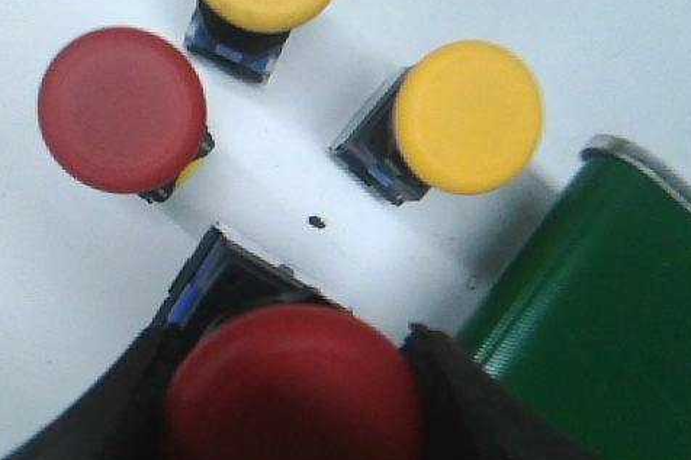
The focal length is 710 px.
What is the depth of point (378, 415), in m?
0.103
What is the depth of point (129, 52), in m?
0.165
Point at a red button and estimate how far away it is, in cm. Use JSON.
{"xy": [121, 95], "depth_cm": 16.5}
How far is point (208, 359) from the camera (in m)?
0.104
